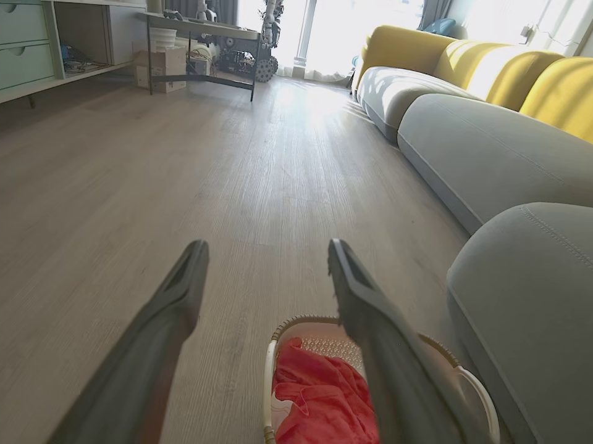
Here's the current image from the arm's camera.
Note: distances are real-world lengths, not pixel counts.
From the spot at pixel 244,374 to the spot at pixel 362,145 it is 159 centimeters.
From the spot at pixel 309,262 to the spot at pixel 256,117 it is 143 centimeters.
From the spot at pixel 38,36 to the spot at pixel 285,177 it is 126 centimeters.
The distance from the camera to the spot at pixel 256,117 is 200 centimeters.
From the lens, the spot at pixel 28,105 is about 151 centimeters away.
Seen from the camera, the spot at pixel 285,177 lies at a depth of 131 centimeters.
